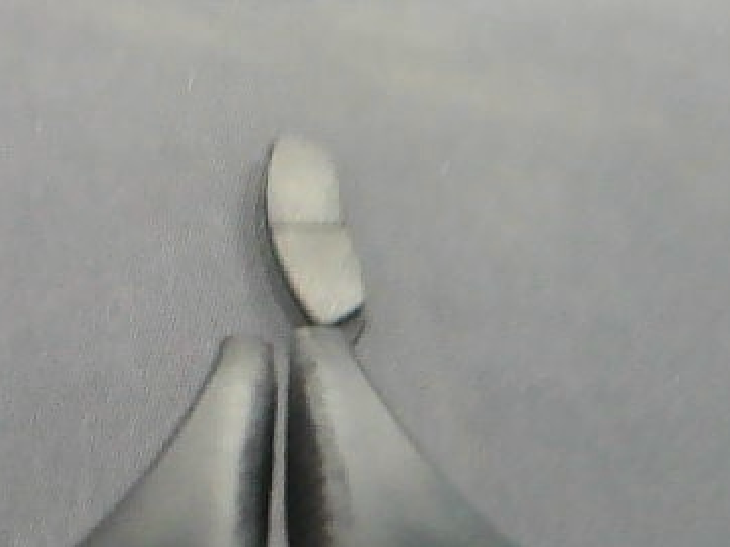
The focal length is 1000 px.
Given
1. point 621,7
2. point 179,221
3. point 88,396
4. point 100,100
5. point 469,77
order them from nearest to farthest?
1. point 88,396
2. point 179,221
3. point 100,100
4. point 469,77
5. point 621,7

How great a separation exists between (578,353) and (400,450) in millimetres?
348

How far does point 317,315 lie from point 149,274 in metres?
0.070

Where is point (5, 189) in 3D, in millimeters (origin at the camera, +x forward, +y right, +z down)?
(408, -150, -35)

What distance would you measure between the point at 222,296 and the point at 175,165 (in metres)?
0.074

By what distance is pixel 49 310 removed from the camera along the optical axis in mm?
377

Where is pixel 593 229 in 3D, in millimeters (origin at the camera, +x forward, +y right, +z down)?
(475, 105, -21)

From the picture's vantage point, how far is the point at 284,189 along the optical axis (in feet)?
1.406

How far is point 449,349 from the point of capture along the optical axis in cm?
41.3

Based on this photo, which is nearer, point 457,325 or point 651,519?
point 651,519

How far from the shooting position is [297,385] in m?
0.105

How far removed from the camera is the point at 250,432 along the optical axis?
3.68 inches

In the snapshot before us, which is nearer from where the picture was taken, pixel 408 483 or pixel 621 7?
pixel 408 483

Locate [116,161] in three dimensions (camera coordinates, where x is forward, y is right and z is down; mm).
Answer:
(433, -110, -49)

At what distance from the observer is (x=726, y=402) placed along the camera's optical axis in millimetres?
429

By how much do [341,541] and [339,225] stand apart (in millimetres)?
348

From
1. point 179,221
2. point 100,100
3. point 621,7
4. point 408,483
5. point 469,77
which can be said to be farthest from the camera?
point 621,7

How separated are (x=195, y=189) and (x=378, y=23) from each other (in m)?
0.170

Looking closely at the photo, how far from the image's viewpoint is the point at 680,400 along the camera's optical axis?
0.424 metres

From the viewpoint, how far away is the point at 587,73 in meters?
0.556

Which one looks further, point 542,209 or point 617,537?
point 542,209

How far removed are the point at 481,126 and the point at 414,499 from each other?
1.431ft

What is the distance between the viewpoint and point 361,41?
530 millimetres
